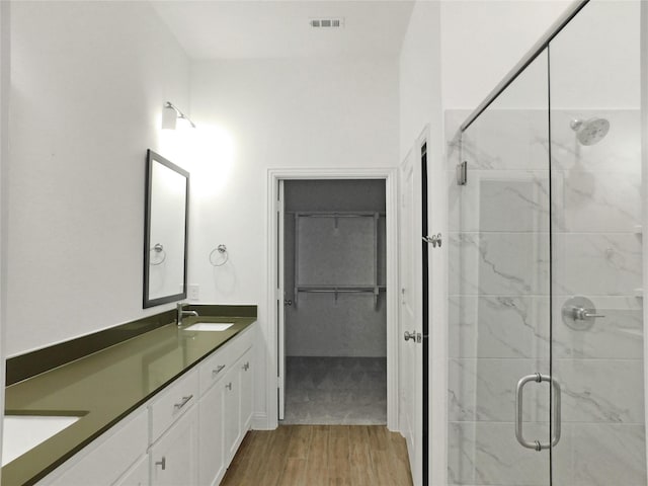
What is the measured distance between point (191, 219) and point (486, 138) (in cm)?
249

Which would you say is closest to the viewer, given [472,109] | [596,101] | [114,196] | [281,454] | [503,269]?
[596,101]

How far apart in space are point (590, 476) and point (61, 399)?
5.26 ft

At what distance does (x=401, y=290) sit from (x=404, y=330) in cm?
31

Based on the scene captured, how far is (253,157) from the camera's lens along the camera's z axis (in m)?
3.52

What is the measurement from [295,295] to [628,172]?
16.5ft

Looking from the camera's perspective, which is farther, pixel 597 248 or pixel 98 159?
pixel 98 159

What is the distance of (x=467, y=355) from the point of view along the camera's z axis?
1.89m

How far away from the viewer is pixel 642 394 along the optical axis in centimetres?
82

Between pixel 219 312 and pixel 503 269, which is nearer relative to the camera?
pixel 503 269

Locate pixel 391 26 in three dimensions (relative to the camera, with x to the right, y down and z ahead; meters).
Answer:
(0.46, -1.49, 3.03)

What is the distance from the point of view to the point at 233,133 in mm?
3527

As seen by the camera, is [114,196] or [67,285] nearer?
[67,285]

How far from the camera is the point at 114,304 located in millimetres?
2400

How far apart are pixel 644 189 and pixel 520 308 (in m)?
1.00

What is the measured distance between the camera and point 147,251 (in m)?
2.74

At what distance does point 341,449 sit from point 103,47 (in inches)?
113

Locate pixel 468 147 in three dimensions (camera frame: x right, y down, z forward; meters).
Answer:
(0.61, -0.41, 1.87)

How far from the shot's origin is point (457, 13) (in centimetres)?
194

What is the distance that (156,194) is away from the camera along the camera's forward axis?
9.45 feet

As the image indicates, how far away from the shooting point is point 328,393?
14.0ft

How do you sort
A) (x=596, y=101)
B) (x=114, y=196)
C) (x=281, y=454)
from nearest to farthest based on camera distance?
(x=596, y=101) < (x=114, y=196) < (x=281, y=454)

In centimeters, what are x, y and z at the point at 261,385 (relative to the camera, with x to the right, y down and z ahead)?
(-49, 112, 348)
